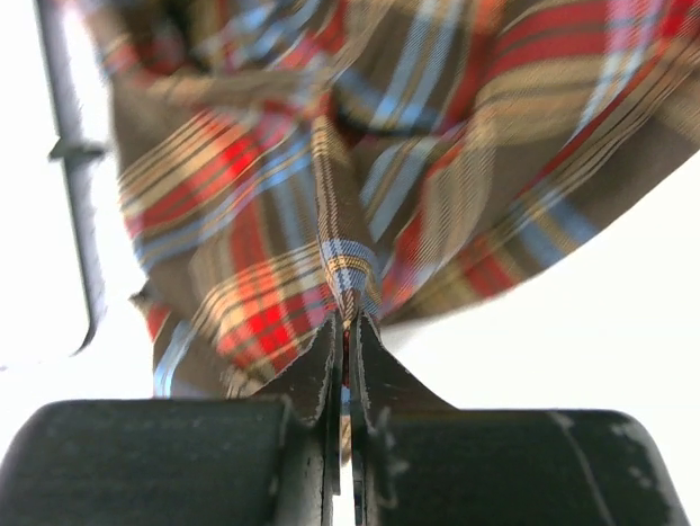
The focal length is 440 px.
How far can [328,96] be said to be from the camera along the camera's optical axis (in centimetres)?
21.6

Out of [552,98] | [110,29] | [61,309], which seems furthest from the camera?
[61,309]

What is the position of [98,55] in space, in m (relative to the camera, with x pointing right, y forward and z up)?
(-0.138, 0.241, 0.114)

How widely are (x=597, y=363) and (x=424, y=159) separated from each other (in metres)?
0.127

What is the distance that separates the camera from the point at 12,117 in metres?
0.336

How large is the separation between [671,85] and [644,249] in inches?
2.84

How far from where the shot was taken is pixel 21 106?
337 millimetres

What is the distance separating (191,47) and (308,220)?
5.62 inches

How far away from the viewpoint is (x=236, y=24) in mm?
251

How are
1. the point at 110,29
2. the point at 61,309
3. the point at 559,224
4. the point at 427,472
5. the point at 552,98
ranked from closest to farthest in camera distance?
the point at 427,472 < the point at 552,98 < the point at 559,224 < the point at 110,29 < the point at 61,309

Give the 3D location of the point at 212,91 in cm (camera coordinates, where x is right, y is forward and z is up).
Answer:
(-7.4, 23.6, 9.2)

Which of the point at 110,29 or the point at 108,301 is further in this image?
the point at 108,301

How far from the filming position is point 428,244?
162 millimetres

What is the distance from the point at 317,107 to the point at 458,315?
129 mm

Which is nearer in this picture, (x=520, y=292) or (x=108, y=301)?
(x=520, y=292)

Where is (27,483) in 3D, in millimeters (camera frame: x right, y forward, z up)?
(-22, 30, -15)

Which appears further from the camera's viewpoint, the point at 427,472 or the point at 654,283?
the point at 654,283

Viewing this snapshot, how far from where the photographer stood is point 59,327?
352 mm

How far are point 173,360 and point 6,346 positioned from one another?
234 mm

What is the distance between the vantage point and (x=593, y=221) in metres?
0.164

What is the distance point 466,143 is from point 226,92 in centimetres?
14.4

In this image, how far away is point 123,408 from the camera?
0.034m

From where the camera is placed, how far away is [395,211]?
0.575ft
